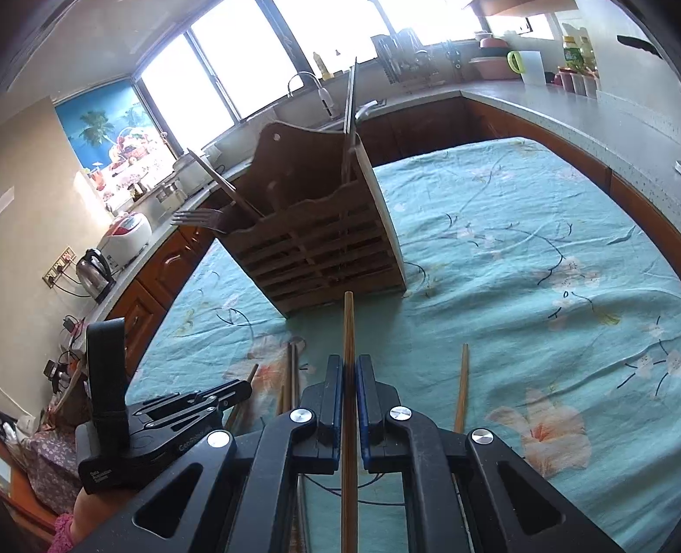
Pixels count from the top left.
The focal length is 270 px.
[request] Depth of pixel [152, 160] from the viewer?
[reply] The depth is 167.2 centimeters.
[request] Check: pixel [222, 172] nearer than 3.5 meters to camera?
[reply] yes
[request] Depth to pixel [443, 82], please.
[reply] I'd say 112.7 centimeters.
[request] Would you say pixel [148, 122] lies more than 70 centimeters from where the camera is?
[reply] yes
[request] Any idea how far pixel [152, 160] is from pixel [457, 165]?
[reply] Roughly 230.6 centimeters.
